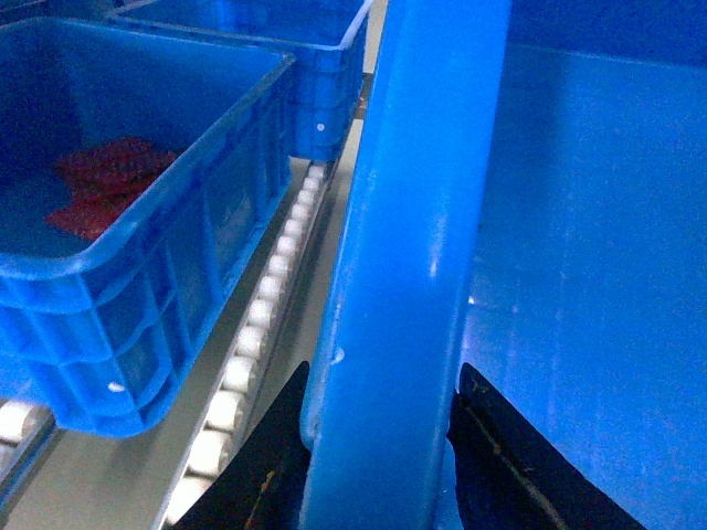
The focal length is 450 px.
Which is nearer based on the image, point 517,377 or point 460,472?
point 460,472

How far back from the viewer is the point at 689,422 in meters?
0.204

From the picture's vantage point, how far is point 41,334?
0.243 meters

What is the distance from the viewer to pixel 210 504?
0.060 metres

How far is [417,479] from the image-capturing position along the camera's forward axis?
6.3 cm

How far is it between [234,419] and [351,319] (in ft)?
1.073

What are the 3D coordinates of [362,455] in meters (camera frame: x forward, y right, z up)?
(0.064, 0.000, -0.026)

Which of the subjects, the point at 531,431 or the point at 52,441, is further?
the point at 52,441

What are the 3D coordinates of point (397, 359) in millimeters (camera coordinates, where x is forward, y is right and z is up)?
(65, 5, -13)

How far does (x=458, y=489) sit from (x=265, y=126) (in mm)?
442

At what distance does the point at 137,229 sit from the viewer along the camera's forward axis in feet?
0.812

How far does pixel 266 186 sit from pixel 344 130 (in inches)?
8.41

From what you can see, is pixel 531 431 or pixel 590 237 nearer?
pixel 531 431

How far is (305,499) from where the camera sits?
0.215 feet

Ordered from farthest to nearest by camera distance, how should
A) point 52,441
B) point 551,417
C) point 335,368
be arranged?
point 52,441 > point 551,417 > point 335,368

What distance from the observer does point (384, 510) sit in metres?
0.062

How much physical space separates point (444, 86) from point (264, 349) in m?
0.374

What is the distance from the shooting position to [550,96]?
252mm

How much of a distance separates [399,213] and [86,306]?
0.222m

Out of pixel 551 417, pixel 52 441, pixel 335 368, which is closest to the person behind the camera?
pixel 335 368

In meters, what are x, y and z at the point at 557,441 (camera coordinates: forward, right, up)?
(0.201, 0.088, -0.076)

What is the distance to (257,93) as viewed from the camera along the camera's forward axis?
41.9 centimetres

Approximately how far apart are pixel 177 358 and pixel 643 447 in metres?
0.302
